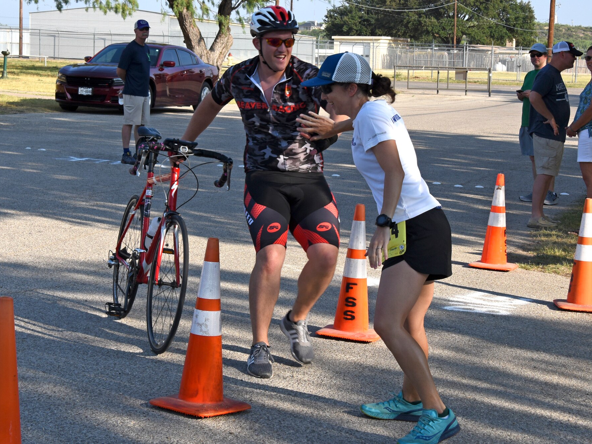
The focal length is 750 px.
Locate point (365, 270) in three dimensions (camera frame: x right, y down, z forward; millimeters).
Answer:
(470, 331, 5127)

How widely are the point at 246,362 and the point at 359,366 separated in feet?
2.19

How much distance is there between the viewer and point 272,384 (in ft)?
13.6

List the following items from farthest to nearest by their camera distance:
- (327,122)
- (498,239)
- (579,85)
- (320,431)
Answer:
1. (579,85)
2. (498,239)
3. (327,122)
4. (320,431)

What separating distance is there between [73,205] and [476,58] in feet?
193

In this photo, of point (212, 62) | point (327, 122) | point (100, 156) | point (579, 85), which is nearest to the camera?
point (327, 122)

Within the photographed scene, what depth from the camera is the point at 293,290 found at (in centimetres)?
596

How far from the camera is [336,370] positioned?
4403mm

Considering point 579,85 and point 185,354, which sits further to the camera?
point 579,85

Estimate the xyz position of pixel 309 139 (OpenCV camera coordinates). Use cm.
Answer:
(8, -49, 447)

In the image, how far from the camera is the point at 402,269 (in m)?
3.36

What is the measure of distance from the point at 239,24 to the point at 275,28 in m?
31.5

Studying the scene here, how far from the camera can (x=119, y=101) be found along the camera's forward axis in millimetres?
11987

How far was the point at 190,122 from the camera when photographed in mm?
4930

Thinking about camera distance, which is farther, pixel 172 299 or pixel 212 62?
pixel 212 62

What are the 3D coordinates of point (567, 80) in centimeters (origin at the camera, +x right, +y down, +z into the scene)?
(1949, -1015, 5412)

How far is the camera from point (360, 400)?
3963 millimetres

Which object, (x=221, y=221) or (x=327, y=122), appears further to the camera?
(x=221, y=221)

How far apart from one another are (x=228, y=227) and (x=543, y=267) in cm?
314

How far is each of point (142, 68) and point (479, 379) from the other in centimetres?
899

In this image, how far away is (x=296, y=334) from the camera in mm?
4504

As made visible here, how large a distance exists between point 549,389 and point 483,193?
251 inches

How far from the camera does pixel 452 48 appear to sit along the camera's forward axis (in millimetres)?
69693
